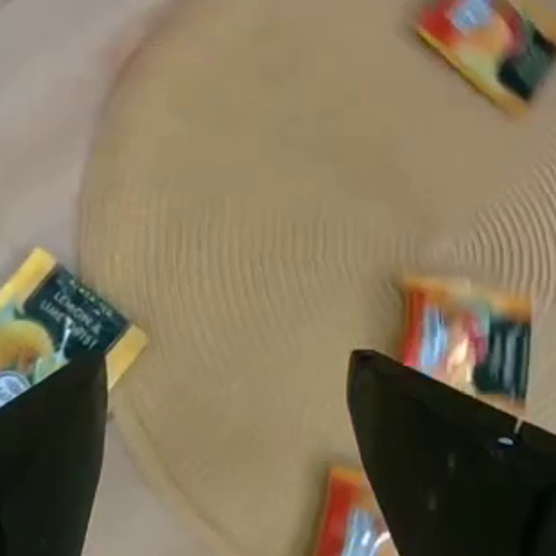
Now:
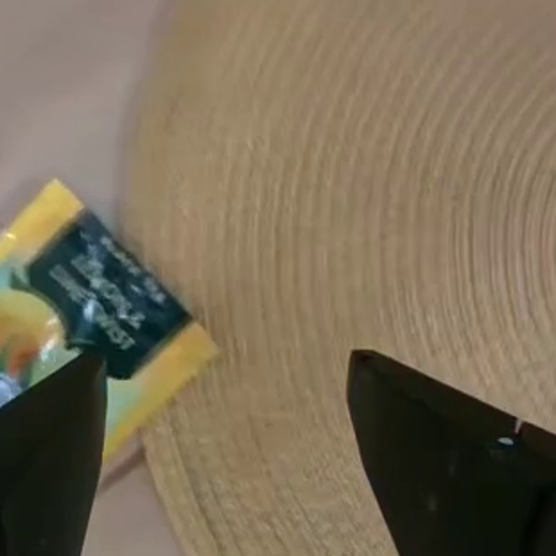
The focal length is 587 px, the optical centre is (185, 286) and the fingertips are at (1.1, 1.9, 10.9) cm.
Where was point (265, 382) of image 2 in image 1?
[180, 358]
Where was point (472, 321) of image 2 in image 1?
[301, 307]
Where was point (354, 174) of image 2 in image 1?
[220, 229]
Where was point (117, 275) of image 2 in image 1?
[81, 302]
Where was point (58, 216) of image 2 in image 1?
[41, 269]
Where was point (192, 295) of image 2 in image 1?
[129, 309]
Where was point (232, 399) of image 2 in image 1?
[161, 371]
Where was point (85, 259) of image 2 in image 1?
[60, 294]
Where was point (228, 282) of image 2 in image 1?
[150, 299]
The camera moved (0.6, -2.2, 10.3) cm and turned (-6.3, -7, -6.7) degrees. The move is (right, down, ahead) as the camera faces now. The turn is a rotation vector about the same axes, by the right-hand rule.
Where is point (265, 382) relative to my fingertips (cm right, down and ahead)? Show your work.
In image 1: (180, 358)
Lens distortion: small
With the camera's turn undone = (180, 358) rotated by (6.3, 7, 6.7) degrees = (247, 297)
Shift in y = 297 − 382 = -85 px
Pixels from centre = 297 − 286 = 11 px
Depth = (focal length × move down − pixels from centre × move ahead) / shift = (587 × (-2.2) − 11 × 10.3) / (-85) = (-1291.4 − 113.3) / (-85) = -1404.7 / (-85) = 16.5 cm
Right of the camera = (x − centre x) × depth / focal length = (265 − 185) × 16.5 / 587 = 2.2 cm
Down from the camera = (y − centre y) × depth / focal length = (382 − 286) × 16.5 / 587 = 2.7 cm
From the fingertips = (right, down, depth) − fingertips = (2.2, 2.7, 16.5) − (1.1, 1.9, 10.9) = (1.1, 0.8, 5.6) cm
Would the fingertips close on that exact spot? no
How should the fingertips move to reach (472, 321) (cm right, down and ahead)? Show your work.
In image 1: (301, 307)
Lens distortion: small
With the camera's turn undone = (301, 307) rotated by (6.3, 7, 6.7) degrees = (378, 260)
Shift in x = 378 − 472 = -94 px
Pixels from centre = 378 − 185 = 193 px
Depth = (focal length × move right − pixels from centre × move ahead) / shift = (587 × 0.6 − 193 × 10.3) / (-94) = (352.2 − 1987.9) / (-94) = -1635.7 / (-94) = 17.4 cm
Right of the camera = (x − centre x) × depth / focal length = (472 − 185) × 17.4 / 587 = 8.5 cm
Down from the camera = (y − centre y) × depth / focal length = (321 − 286) × 17.4 / 587 = 1.0 cm
From the fingertips = (right, down, depth) − fingertips = (8.5, 1.0, 17.4) − (1.1, 1.9, 10.9) = (7.4, -0.9, 6.5) cm
Would the fingertips close on that exact spot? no
